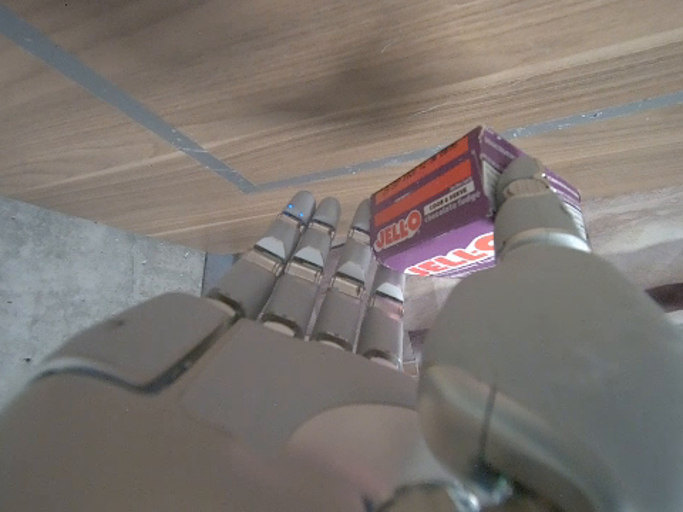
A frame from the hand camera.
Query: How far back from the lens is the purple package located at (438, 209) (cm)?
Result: About 11.9 centimetres.
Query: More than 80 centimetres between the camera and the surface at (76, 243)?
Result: No
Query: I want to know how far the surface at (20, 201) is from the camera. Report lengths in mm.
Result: Looks like 342 millimetres.
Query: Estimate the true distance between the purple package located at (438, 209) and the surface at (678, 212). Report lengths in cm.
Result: Looks like 57.1 centimetres.
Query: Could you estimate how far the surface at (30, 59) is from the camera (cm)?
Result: Depth: 18.0 centimetres.
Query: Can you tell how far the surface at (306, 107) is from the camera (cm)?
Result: Roughly 23.3 centimetres.
